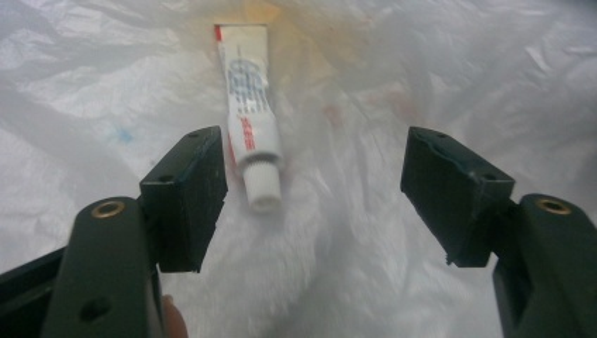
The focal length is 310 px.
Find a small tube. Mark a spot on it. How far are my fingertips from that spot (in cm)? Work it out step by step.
Where the fingertips would meet: at (312, 156), depth ≈ 10.8 cm
Small tube: at (248, 111), depth ≈ 14.6 cm
Ahead = object depth − fingertip depth = 14.6 − 10.8 = 3.8 cm
Right of the fingertips ≈ -2.9 cm
Down from the fingertips ≈ -2.3 cm
Distance = √(ahead² + right² + down²) = √(3.8² + (-2.9)² + (-2.3)²) = 5.3 cm
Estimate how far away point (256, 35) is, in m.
0.186
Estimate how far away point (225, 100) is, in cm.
16.0
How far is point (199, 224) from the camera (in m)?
0.083
